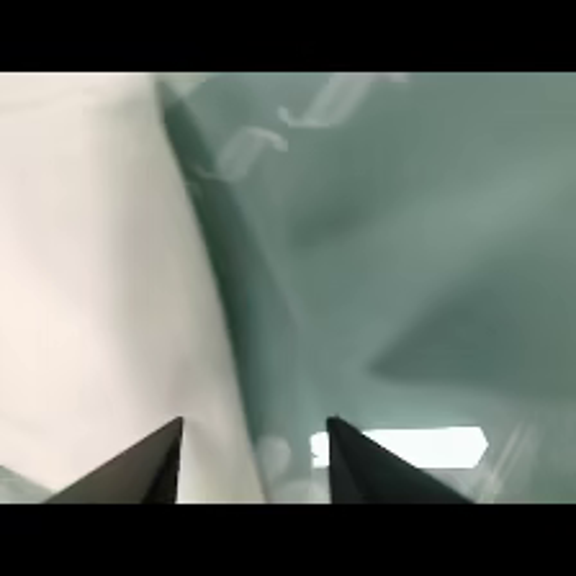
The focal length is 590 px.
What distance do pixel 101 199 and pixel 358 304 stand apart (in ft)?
0.31

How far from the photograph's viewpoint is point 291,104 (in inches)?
5.70

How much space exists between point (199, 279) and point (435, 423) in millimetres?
87

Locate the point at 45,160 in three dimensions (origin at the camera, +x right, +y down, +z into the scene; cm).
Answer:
(-7.1, -5.5, 20.4)

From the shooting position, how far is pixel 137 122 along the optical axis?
173mm

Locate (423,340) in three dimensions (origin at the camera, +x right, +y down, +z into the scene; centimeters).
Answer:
(4.6, 0.5, 15.6)

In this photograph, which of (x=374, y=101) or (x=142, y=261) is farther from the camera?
(x=142, y=261)

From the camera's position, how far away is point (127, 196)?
191 mm

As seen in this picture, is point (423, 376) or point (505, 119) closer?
point (505, 119)

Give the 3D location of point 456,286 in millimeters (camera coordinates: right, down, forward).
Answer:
(50, -8, 142)

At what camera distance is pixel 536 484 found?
15.6cm

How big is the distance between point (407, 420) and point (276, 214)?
0.234 feet

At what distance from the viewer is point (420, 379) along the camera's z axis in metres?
0.16

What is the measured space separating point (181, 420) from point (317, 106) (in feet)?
0.34

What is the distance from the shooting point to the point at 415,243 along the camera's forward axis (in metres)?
0.14

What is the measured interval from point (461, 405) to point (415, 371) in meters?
0.01

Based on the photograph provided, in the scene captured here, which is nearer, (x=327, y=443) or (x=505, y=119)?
(x=505, y=119)

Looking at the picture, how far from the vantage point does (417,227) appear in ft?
0.46

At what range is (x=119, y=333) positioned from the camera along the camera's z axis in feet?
0.74

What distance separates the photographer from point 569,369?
0.14 meters

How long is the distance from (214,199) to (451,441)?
3.86 inches
